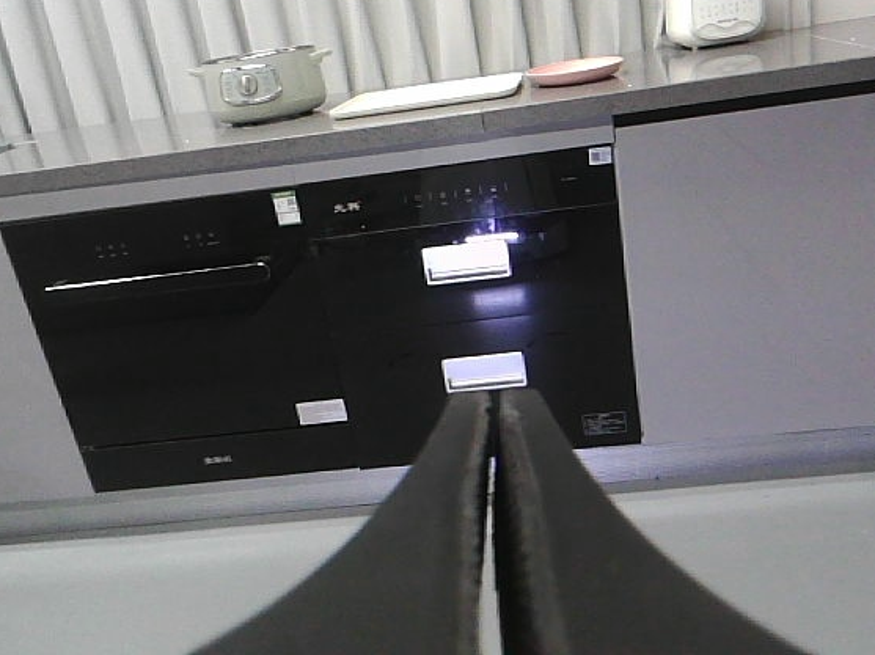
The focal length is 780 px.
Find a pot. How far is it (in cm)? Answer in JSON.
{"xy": [264, 85], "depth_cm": 157.0}
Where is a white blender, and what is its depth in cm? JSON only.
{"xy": [713, 3], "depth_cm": 167.5}
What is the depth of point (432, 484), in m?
0.087
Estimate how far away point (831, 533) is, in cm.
142.4
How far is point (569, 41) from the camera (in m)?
1.917
